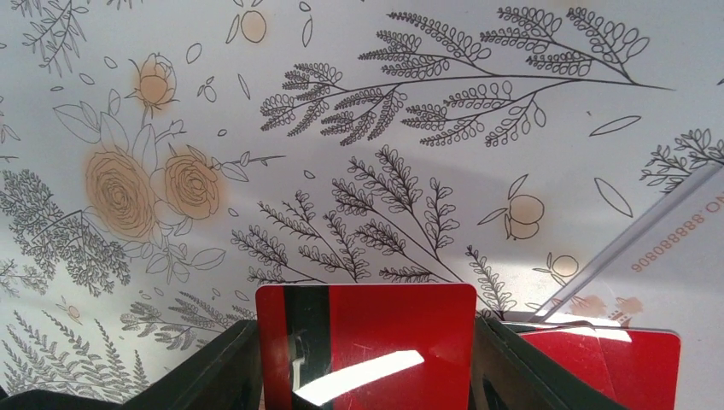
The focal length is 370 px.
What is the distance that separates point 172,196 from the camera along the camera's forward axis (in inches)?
5.80

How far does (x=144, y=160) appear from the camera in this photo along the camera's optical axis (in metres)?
0.146

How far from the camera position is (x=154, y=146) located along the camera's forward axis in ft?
0.466

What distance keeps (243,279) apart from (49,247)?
11.9 cm

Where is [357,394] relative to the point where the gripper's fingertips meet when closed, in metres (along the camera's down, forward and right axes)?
(0.016, 0.002, -0.004)

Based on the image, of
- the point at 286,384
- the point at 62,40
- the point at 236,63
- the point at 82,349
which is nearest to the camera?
the point at 286,384

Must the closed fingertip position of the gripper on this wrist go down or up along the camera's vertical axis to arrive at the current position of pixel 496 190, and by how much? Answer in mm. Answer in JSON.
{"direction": "up", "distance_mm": 39}

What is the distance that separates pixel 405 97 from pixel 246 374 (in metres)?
0.082

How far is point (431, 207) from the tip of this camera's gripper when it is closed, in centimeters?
4.3

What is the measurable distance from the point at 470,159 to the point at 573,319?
0.186 ft

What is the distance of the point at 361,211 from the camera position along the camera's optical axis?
4.78 inches

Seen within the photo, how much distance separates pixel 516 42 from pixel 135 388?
9.66 inches

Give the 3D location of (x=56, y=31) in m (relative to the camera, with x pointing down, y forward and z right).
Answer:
(-0.068, 0.140, -0.118)

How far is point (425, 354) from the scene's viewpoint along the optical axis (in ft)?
0.308

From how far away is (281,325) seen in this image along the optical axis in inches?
3.65

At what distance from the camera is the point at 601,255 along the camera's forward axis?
0.101 meters

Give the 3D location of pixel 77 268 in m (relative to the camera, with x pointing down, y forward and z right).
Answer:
(0.031, 0.185, -0.146)

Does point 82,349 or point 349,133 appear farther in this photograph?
point 82,349

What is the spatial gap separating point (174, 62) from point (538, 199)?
0.127m

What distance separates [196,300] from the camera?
16.2cm

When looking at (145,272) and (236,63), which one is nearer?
(236,63)

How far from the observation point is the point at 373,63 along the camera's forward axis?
10.5 cm

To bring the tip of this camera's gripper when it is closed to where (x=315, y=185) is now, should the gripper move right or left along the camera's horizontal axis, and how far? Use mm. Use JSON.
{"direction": "left", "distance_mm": 18}

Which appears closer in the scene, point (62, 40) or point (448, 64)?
point (448, 64)

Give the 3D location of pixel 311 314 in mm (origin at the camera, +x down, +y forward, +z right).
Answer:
(27, 92, -13)

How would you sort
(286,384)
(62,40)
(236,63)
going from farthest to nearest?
1. (62,40)
2. (236,63)
3. (286,384)

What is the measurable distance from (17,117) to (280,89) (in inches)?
5.37
